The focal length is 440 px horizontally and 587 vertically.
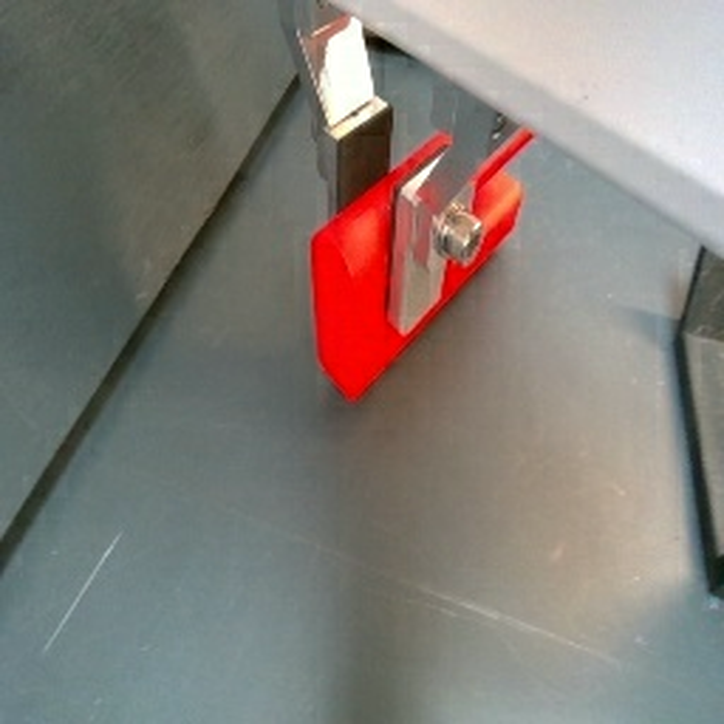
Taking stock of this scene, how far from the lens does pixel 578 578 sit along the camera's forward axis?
0.445 ft

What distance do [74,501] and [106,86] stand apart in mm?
123

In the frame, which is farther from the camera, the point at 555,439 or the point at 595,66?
the point at 555,439

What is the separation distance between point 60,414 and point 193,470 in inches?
1.85

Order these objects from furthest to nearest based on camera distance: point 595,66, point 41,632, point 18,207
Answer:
1. point 18,207
2. point 41,632
3. point 595,66

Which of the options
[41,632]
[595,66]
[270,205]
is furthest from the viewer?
[270,205]

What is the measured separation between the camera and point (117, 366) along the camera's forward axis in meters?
0.17

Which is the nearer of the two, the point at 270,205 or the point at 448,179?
the point at 448,179

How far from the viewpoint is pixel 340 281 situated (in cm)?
13.2

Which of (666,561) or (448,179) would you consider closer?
(448,179)

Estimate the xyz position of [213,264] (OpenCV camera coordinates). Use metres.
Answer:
(-0.063, -0.034, 0.200)

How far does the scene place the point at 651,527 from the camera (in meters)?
0.14

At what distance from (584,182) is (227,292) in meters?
0.18

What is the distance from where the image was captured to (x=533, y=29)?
0.208 feet

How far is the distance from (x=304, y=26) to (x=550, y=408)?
0.416 ft

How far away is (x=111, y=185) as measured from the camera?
173 mm

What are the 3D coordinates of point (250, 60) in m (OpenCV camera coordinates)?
(-0.056, -0.123, 0.237)

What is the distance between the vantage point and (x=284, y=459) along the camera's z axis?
15.5 cm

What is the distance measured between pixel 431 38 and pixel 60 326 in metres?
0.14

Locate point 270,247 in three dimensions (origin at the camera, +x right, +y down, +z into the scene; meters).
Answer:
(-0.039, -0.041, 0.205)

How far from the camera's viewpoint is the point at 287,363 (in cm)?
17.4

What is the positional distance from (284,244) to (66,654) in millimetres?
141

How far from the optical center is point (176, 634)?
128 millimetres
